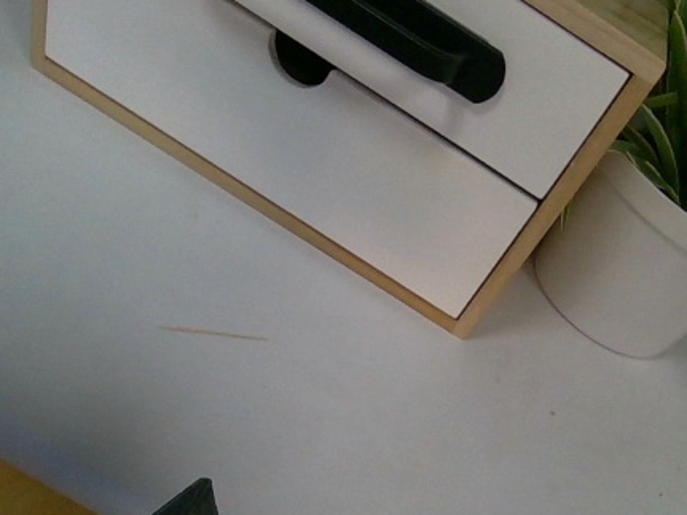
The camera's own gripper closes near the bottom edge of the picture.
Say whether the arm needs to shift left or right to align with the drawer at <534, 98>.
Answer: Right, judging by the image.
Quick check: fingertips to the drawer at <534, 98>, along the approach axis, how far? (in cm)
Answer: 27.1 cm along the approach axis.
